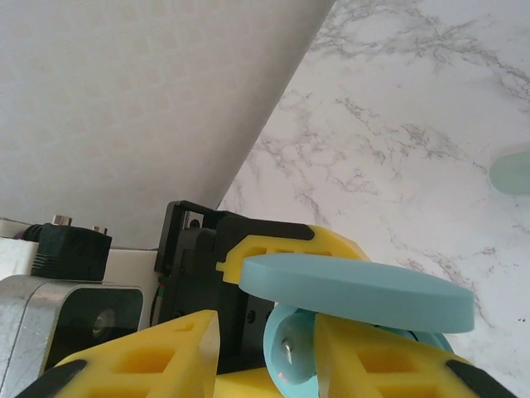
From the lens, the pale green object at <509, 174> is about 36.0 cm away.
